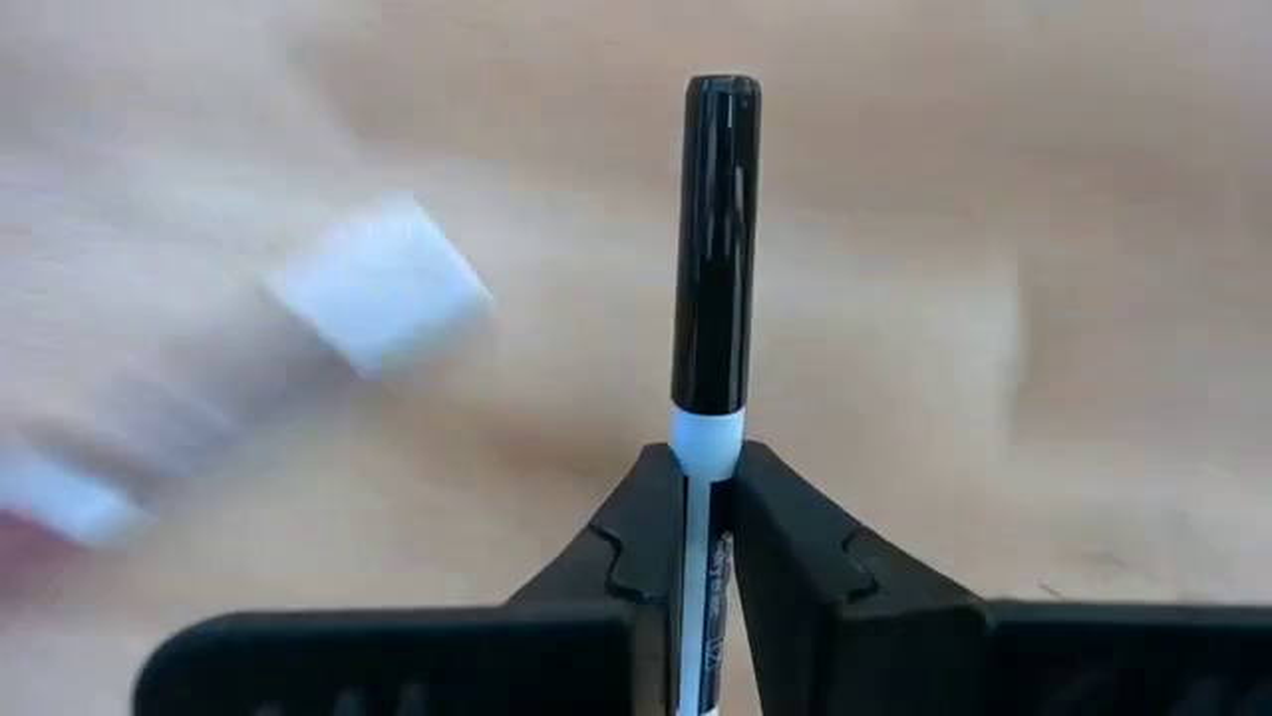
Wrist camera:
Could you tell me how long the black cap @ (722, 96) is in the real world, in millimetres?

Approx. 45 mm.

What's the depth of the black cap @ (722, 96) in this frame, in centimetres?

Approx. 8.1 cm.

